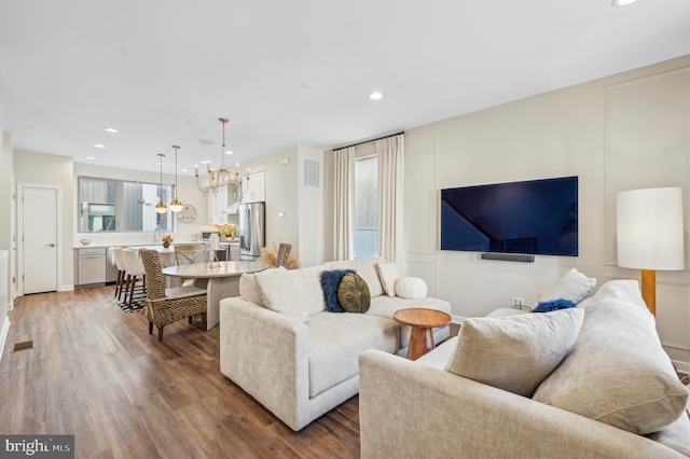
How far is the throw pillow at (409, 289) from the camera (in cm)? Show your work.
Opposite edges: (394, 287), (427, 287)
Real size ~ 36.8 cm
Size in the image = 427 - 394 = 33 px
Focal length ~ 310 px
Distance from the camera = focal length * real size / size in the image = 310 * 36.8 / 33 = 345.7 cm
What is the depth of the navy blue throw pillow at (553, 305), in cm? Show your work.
Opposite edges: (531, 311), (575, 303)
Real size ~ 26.1 cm
Size in the image = sqrt((575 - 531)**2 + (311 - 303)**2) = 45 px
Distance from the camera = focal length * real size / size in the image = 310 * 26.1 / 45 = 179.8 cm
